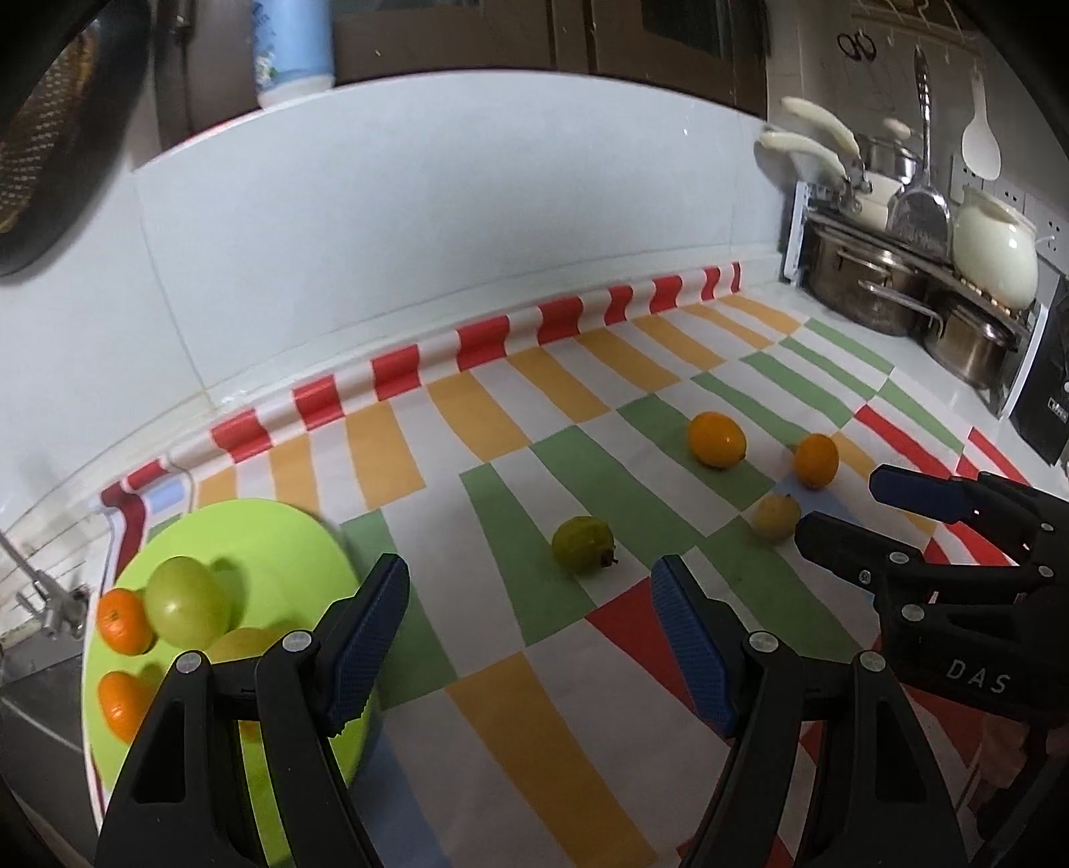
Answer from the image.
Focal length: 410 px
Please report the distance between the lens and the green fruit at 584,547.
The depth is 0.180m.

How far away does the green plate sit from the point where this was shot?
0.185m or so.

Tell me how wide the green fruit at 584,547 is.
The green fruit at 584,547: about 0.029m.

